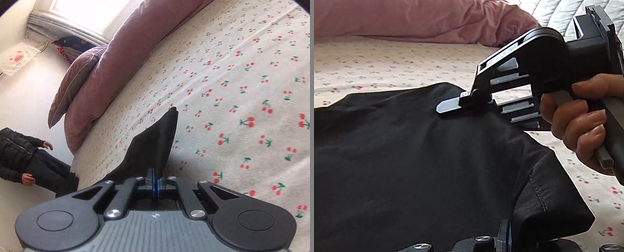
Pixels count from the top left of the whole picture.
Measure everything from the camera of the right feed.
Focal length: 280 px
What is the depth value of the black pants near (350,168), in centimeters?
23.1

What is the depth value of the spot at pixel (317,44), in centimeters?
60.4

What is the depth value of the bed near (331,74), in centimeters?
45.8

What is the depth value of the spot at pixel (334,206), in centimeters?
19.0

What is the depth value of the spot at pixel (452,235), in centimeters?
18.6

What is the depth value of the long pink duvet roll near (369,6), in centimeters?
65.4

